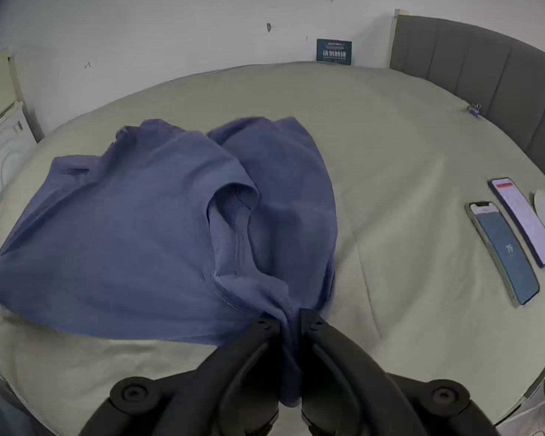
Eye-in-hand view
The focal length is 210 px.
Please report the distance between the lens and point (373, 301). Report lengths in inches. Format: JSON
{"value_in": 5}
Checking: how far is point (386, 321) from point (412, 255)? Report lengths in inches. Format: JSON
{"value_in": 3}
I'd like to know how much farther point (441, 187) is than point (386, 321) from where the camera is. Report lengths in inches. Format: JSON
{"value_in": 3}
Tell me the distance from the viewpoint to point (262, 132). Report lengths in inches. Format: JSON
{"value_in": 9}
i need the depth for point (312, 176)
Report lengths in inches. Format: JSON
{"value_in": 8}
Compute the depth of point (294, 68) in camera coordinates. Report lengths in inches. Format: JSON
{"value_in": 26}
